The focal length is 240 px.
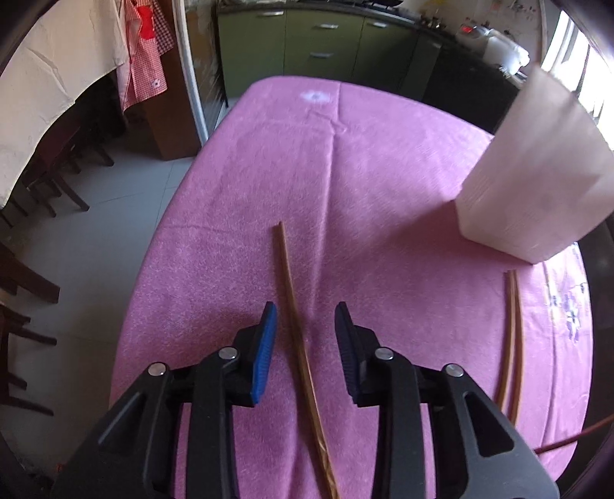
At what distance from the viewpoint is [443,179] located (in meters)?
0.204

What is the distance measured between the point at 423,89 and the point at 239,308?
1.670 metres

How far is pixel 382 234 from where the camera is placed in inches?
6.60

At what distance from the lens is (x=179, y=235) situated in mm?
156

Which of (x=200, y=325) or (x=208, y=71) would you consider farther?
(x=208, y=71)

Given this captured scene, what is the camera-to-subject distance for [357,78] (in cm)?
130.1

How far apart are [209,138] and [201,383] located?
224mm

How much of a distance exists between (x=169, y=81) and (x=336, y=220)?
1.069m

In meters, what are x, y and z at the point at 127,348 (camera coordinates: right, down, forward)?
(-0.120, 0.066, 0.116)

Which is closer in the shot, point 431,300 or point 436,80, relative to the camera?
point 431,300

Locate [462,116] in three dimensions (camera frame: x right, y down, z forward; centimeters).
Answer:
(82.3, -70.0, 87.1)

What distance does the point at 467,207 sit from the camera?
6.44 inches

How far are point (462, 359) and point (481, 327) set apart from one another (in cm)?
3.2

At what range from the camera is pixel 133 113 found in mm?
1182

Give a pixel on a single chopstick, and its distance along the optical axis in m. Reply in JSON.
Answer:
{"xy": [295, 314], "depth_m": 0.139}

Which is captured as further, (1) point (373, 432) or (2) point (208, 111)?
(2) point (208, 111)

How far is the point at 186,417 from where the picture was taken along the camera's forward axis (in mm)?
102

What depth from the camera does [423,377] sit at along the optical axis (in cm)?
6.9
